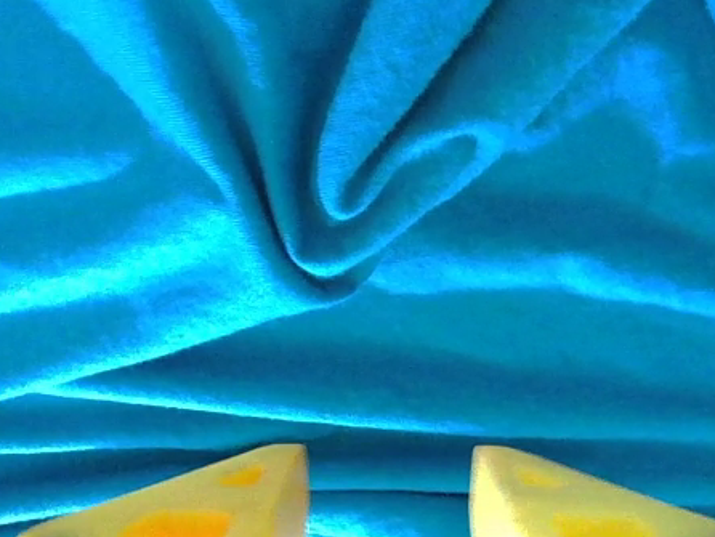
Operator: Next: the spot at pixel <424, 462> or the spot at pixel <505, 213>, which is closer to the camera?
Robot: The spot at pixel <505, 213>.
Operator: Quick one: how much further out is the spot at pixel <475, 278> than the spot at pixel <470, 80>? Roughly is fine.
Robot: 0.03m.
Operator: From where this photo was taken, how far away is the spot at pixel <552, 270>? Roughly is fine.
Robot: 0.15m.
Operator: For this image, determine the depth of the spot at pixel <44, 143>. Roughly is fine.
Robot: 0.14m.
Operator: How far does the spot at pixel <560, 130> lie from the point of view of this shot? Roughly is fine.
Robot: 0.13m.
